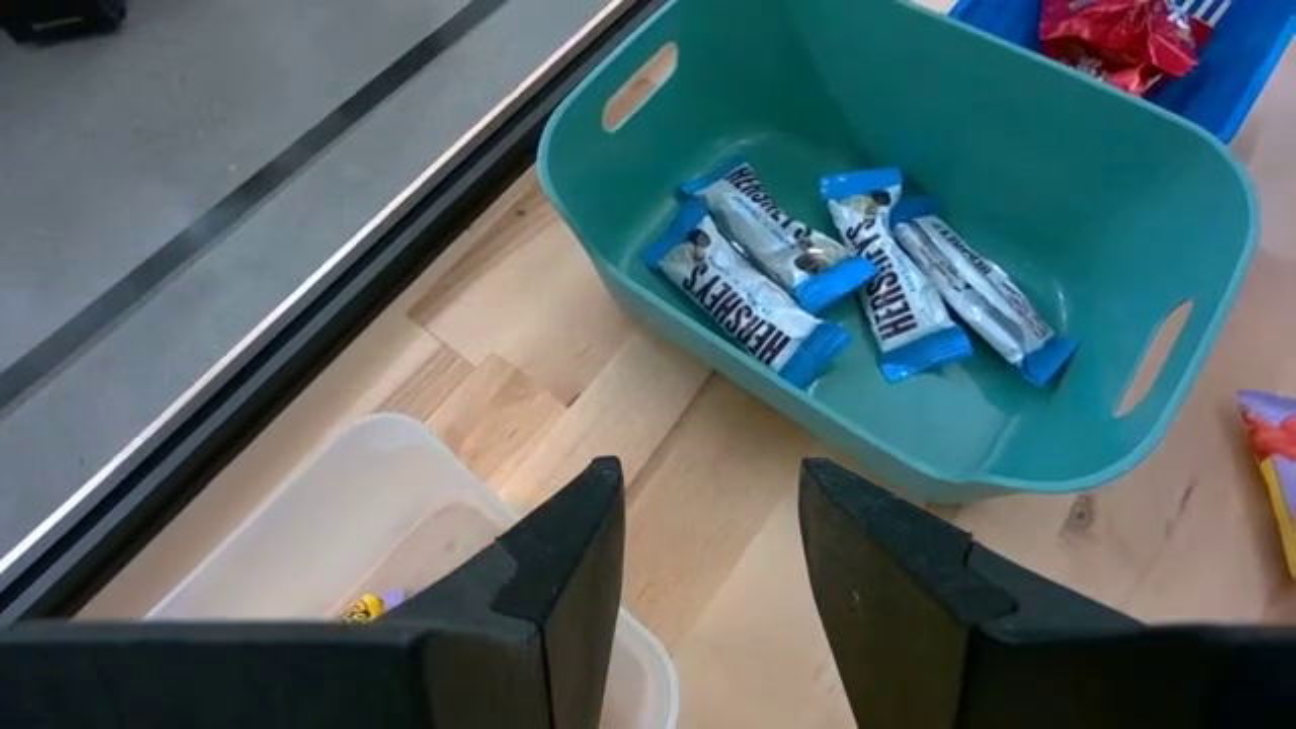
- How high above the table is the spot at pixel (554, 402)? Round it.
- approximately 0.00 metres
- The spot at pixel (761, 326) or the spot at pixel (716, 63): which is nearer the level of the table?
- the spot at pixel (761, 326)
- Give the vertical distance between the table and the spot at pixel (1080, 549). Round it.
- approximately 0.00 metres
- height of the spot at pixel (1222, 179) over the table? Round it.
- approximately 0.08 metres
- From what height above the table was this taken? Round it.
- approximately 0.24 metres
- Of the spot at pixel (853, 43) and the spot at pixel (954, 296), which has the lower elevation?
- the spot at pixel (954, 296)
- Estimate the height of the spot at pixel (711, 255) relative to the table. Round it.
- approximately 0.02 metres
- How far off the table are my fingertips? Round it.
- approximately 0.14 metres
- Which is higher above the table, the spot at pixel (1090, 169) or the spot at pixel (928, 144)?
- the spot at pixel (1090, 169)
